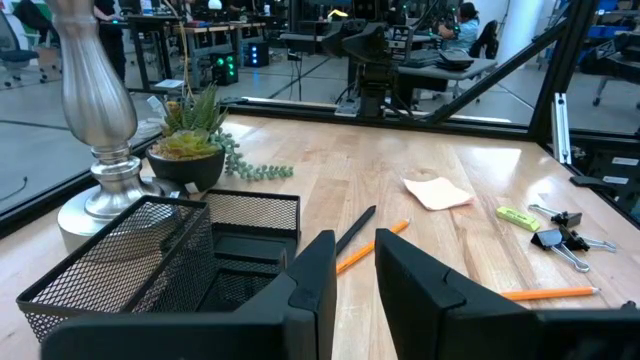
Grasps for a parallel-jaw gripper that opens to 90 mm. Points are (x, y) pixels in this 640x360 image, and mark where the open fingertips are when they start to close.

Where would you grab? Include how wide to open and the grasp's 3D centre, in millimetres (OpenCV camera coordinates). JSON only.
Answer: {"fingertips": [[539, 228], [575, 261]], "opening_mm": 60, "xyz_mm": [265, 69, 364]}

